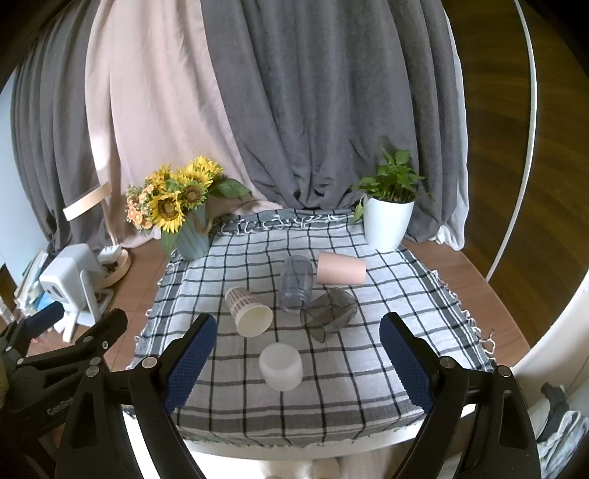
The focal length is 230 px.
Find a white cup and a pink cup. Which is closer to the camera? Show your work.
White cup: pixel (252, 316), depth ≈ 38.4 cm
Pink cup: pixel (336, 268), depth ≈ 47.4 cm
Compare the depths: 38.4 < 47.4
Closer to the camera: white cup
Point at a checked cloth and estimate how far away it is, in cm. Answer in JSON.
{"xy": [350, 393], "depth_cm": 30.4}
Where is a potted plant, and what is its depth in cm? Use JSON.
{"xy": [387, 202], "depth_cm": 50.7}
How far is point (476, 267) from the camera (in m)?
0.521
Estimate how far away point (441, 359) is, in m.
0.070
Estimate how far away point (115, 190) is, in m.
0.601
